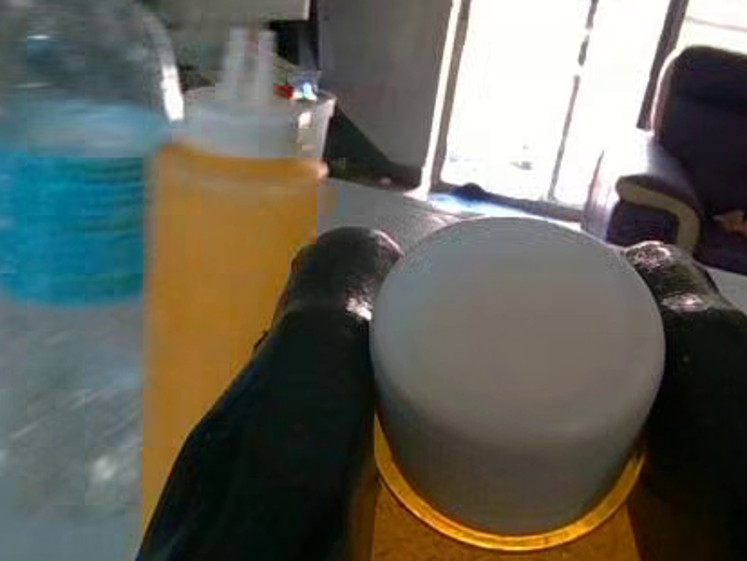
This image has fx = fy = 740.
To pick up the white cap at (x=518, y=342), how wide is it across (millimeters)? No need to be exact. Just the number.
26
Could you figure out which of the white cap at (x=518, y=342) and the bottle at (x=73, y=80) is farther away?
bottle
